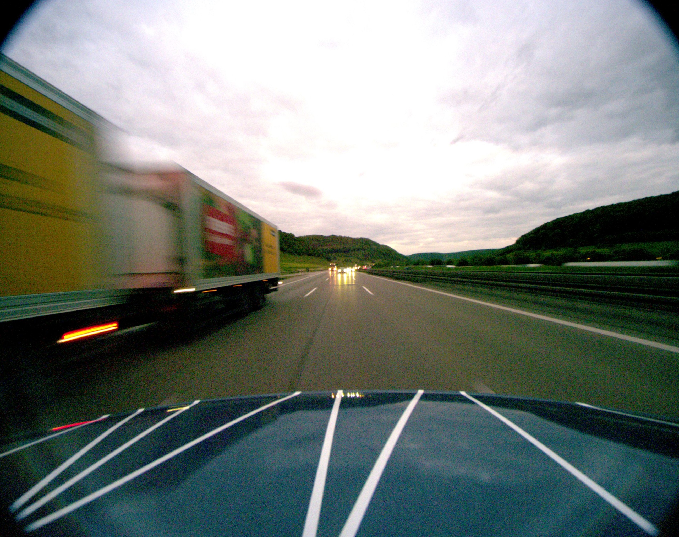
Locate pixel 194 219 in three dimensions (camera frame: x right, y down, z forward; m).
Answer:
(-3.23, -1.13, 5.25)

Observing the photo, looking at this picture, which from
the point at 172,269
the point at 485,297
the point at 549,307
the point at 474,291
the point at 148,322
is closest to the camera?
the point at 172,269

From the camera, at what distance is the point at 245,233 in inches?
318

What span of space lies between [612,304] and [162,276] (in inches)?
421

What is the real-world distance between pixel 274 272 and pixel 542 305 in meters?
11.0

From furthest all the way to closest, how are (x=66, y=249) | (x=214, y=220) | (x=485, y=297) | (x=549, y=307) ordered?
(x=485, y=297) > (x=549, y=307) > (x=214, y=220) > (x=66, y=249)

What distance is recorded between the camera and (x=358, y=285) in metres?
20.9

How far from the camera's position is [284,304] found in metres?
11.3

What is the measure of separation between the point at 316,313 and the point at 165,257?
5.11m

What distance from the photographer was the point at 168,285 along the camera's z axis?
16.4ft

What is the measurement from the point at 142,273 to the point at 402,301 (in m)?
9.13

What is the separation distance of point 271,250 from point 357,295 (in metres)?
5.42

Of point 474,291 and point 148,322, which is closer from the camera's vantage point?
point 148,322

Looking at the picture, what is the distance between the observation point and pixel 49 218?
2.65 m

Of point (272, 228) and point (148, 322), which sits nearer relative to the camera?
point (148, 322)

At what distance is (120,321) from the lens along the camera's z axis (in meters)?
3.46

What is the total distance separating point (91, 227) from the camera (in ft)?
10.3

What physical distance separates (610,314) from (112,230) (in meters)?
11.9

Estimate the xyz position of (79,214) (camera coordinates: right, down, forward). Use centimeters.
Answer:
(-323, -70, 295)

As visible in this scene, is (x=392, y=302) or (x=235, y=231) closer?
(x=235, y=231)

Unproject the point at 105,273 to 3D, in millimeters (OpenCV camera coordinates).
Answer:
(-3233, 37, 3281)

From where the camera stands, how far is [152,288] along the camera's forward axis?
5.04 m

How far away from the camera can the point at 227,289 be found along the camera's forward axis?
6663 mm
